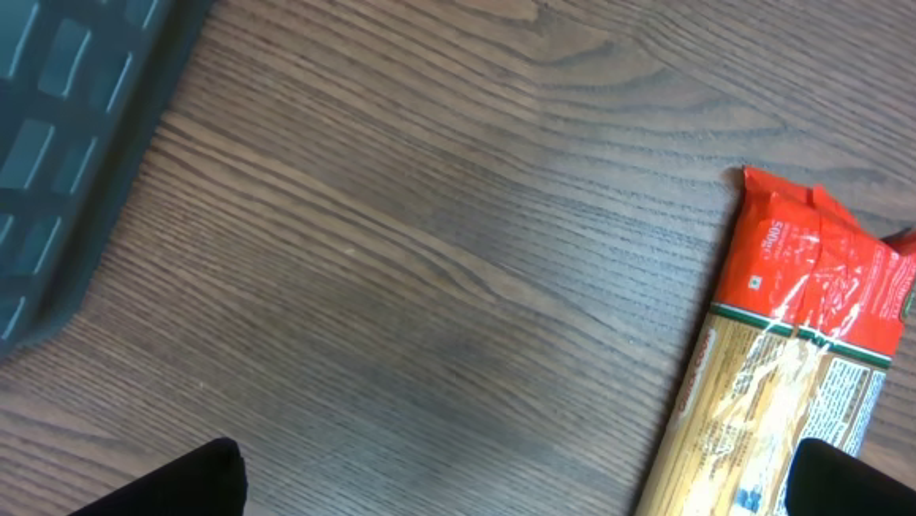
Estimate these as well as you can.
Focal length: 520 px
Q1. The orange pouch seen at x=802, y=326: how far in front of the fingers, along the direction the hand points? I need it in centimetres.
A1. 12.1

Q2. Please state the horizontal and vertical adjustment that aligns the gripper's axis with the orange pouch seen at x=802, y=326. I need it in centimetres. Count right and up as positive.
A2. (12.8, -4.1)

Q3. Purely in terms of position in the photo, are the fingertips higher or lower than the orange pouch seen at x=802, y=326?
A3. lower

